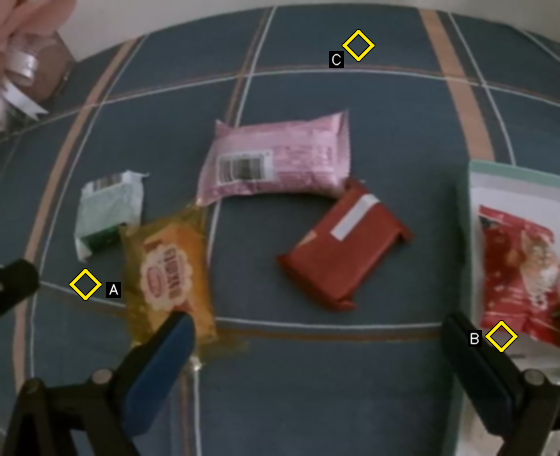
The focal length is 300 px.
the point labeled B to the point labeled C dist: 29.2 centimetres
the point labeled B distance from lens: 12.9 centimetres
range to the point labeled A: 21.4 centimetres
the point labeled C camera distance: 26.2 centimetres
